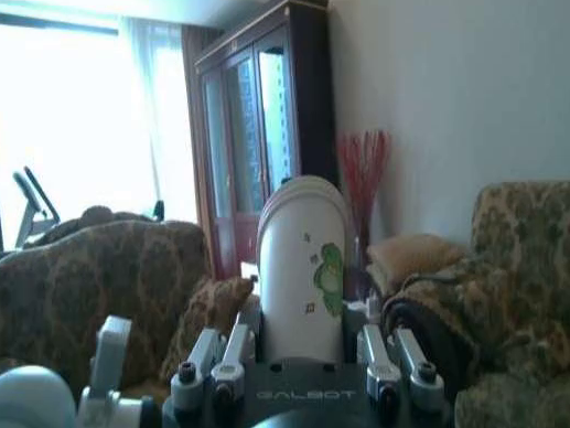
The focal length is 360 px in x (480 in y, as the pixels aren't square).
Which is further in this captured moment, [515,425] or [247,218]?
[247,218]

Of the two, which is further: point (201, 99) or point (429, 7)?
point (201, 99)

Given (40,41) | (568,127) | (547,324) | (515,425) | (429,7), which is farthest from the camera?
(40,41)

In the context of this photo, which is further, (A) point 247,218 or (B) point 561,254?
(A) point 247,218

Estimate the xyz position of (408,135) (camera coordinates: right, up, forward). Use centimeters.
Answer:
(87.3, 41.8, 253.9)

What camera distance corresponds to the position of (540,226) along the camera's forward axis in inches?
66.95

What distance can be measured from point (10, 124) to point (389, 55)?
3.344 metres

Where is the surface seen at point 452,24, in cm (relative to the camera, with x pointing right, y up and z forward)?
(104.3, 88.3, 222.8)

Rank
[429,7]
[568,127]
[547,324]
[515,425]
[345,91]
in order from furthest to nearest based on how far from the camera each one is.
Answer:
[345,91] → [429,7] → [568,127] → [547,324] → [515,425]

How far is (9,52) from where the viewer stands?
3.189 metres

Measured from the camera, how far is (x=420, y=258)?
2.046 m

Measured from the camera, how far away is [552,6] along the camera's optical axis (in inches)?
72.87

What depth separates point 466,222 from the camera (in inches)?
89.86

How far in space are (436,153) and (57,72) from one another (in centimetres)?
346.4

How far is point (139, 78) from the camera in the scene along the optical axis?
367.0 cm

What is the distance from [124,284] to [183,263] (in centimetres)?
31.5

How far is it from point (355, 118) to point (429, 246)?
1082mm

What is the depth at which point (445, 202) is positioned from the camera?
2.378 m

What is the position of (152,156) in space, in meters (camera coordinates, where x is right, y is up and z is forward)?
(-1.406, 0.463, 3.774)

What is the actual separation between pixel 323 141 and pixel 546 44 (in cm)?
150.7

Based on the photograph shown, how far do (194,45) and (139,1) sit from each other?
85.9 cm

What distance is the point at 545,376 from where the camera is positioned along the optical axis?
134.0cm

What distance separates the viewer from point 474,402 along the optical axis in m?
1.352
